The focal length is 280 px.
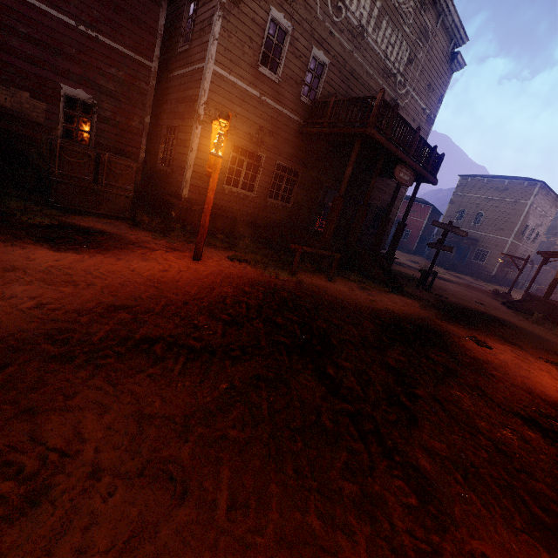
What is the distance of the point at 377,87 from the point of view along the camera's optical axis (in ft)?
41.5

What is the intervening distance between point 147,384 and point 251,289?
356 cm

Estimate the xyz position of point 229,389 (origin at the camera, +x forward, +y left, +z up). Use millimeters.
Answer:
(2871, 507, -1135)

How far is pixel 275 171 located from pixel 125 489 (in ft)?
34.9

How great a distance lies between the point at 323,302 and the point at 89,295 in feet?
15.2

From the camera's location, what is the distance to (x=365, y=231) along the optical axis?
16.5m

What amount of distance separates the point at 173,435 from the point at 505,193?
3972cm

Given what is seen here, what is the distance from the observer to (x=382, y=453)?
8.64 ft

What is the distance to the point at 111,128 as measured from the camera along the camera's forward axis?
950 centimetres

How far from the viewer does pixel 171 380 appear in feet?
9.02

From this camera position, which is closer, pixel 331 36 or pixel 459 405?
pixel 459 405

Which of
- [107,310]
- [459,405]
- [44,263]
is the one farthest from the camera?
[44,263]

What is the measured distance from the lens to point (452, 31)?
14344 millimetres

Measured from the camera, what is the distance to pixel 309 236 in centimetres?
1090

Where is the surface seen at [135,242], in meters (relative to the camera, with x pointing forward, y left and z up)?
(6.91, 3.55, 0.90)

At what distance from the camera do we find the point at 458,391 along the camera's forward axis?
4.31 meters

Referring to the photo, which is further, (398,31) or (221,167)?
(398,31)

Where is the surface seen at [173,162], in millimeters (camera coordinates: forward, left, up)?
(9570, 3604, 3993)

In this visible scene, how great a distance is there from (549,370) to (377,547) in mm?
7649

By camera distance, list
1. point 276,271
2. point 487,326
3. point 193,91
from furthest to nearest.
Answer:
point 487,326
point 193,91
point 276,271

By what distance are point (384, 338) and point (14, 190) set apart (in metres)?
11.3

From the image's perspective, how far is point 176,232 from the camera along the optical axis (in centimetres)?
896

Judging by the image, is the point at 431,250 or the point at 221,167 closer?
the point at 221,167
